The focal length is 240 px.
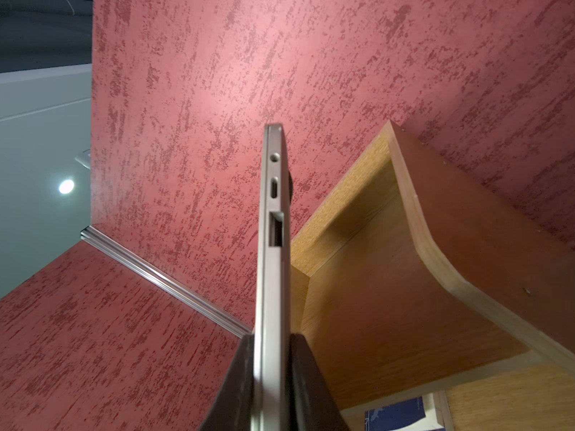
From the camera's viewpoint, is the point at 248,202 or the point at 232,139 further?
the point at 248,202

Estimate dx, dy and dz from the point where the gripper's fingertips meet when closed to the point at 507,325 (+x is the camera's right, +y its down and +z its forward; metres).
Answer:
(0.120, 0.004, 0.039)

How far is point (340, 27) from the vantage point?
0.362 metres

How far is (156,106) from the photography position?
483 mm

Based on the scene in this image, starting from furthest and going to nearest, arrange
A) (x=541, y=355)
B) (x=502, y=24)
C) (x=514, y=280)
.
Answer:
(x=502, y=24) > (x=514, y=280) > (x=541, y=355)

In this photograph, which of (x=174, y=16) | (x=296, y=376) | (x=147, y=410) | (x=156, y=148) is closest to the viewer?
(x=296, y=376)

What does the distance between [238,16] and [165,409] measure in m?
0.846

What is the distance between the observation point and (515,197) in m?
0.441

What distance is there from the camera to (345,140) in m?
0.445

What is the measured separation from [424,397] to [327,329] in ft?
0.435

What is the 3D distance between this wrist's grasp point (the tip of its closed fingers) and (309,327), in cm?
34.0

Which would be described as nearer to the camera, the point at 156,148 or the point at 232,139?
the point at 232,139

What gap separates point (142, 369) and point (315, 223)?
62.1 cm

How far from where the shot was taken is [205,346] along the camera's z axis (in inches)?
30.11

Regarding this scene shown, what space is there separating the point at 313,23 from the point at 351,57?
0.074m

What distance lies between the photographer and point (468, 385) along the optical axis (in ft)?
1.028

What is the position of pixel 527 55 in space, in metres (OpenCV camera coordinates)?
(0.315, -0.198, 0.340)

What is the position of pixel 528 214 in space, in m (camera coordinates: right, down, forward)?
(0.414, -0.002, 0.450)

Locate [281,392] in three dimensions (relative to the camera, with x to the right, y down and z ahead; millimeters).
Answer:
(-2, 45, 67)

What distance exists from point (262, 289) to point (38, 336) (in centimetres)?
83.6

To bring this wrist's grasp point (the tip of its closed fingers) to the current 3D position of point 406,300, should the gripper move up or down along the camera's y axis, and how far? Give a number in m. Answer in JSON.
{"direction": "down", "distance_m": 0.030}

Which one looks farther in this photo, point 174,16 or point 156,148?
point 156,148

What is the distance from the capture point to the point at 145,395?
61.4 centimetres

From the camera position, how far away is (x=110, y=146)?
564mm

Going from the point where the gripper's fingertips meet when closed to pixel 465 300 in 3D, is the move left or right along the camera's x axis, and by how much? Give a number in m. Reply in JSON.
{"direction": "right", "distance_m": 0.099}

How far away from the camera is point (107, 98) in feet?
1.630

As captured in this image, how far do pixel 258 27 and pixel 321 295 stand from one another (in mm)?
430
